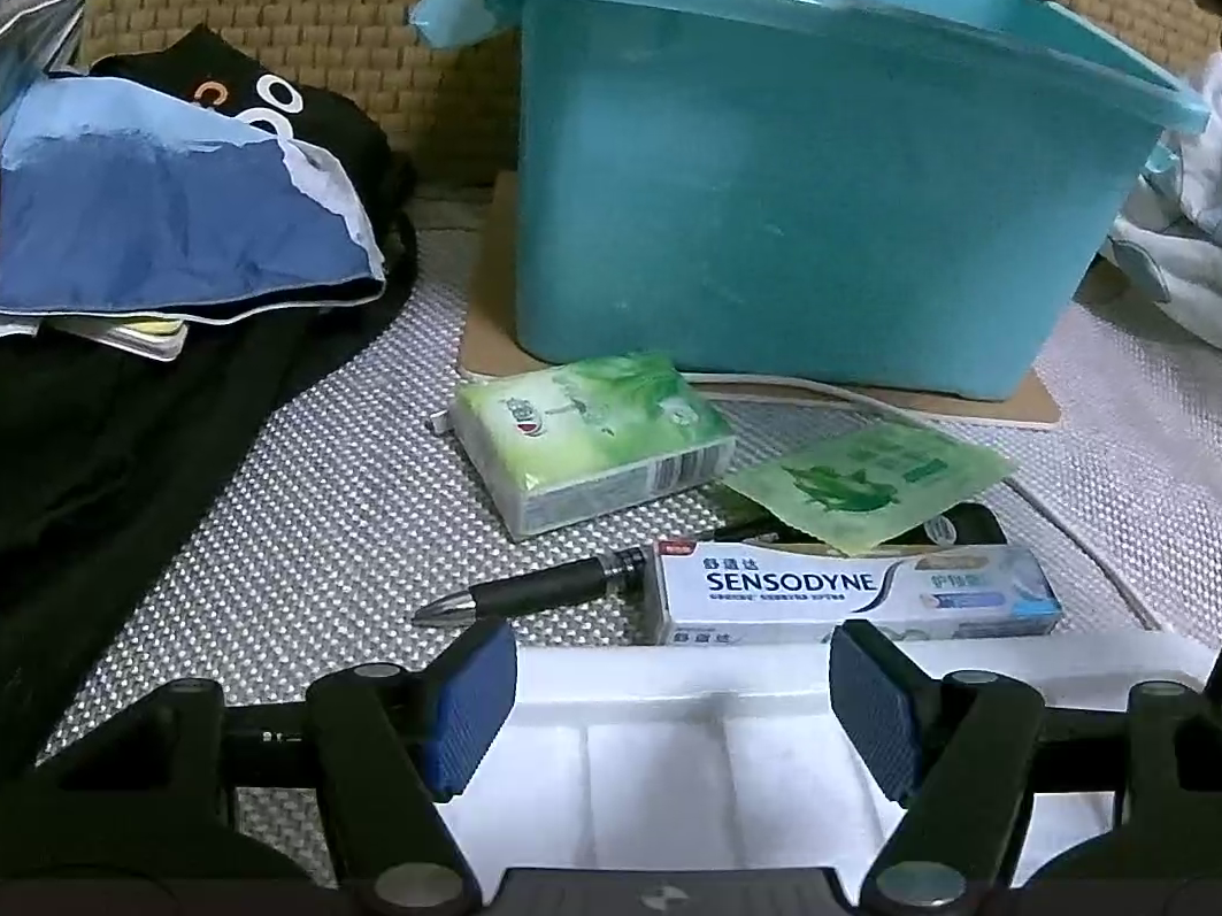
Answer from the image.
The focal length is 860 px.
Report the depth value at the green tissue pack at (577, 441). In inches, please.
Around 9.9 in.

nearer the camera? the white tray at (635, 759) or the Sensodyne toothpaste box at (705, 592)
The white tray is closer.

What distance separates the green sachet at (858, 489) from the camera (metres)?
Looks like 0.268 m.

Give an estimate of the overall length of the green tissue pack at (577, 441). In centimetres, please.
Roughly 7.6 cm.

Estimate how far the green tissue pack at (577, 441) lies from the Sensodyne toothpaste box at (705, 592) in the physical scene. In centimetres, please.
Just about 6.3 cm.

